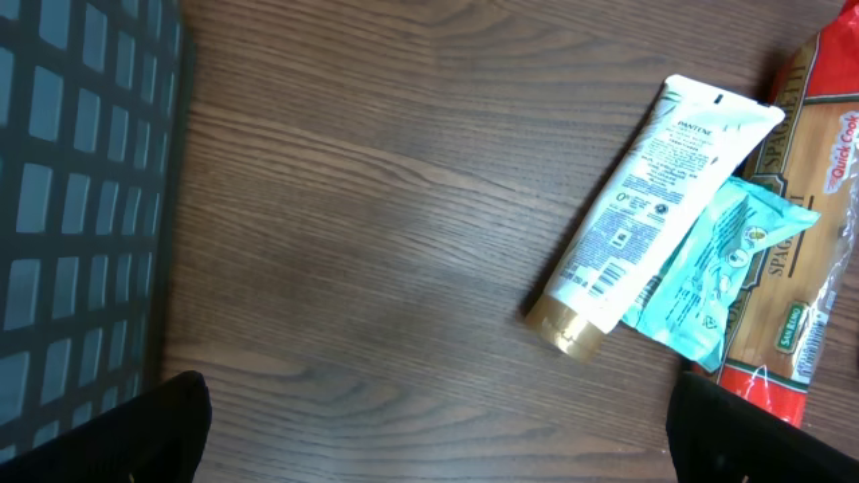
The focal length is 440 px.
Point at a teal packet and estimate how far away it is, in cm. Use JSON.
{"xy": [749, 219], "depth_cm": 27.8}
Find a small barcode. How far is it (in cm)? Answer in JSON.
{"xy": [612, 273], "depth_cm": 27.2}
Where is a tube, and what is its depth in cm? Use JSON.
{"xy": [708, 125], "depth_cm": 28.8}
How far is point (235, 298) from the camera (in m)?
0.307
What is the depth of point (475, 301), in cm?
31.3
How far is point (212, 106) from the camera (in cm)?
30.6
